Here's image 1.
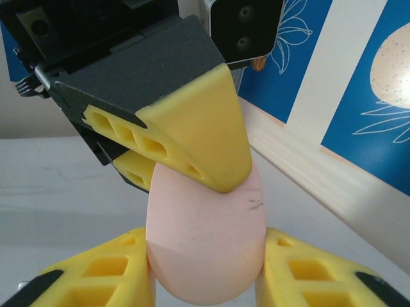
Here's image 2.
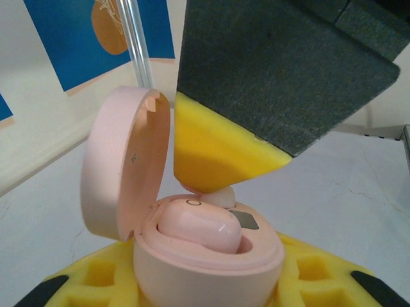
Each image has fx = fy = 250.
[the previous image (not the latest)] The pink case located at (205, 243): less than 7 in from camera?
Yes

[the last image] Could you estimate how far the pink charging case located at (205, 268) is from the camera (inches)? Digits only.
2.0

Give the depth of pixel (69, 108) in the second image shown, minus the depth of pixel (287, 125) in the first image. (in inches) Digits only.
-3.9

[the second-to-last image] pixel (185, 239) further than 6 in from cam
No

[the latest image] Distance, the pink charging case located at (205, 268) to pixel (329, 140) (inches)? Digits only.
22.5

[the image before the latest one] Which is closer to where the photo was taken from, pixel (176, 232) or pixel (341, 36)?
pixel (176, 232)

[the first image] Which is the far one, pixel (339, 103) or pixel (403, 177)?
pixel (339, 103)

